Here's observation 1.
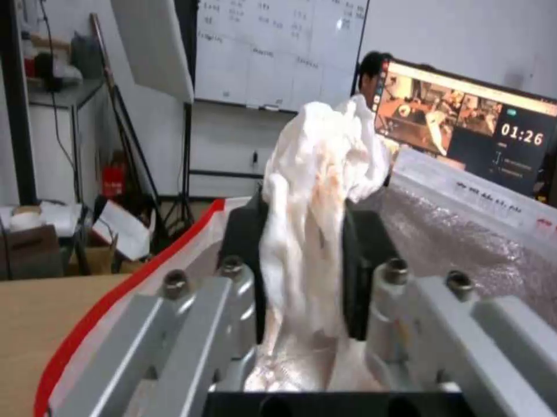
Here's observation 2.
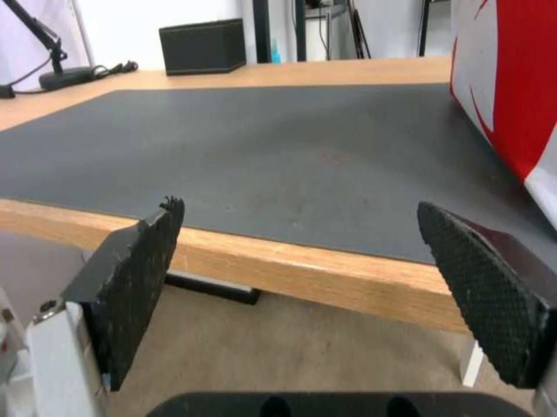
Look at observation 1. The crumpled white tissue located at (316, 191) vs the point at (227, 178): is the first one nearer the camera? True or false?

True.

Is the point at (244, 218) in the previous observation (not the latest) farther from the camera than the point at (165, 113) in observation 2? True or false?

False.

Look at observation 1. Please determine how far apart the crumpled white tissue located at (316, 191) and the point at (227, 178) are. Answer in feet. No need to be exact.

~10 ft.

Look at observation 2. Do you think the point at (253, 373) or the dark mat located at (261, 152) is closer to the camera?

The dark mat located at (261, 152).

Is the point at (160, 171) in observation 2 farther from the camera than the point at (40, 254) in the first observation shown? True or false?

False.

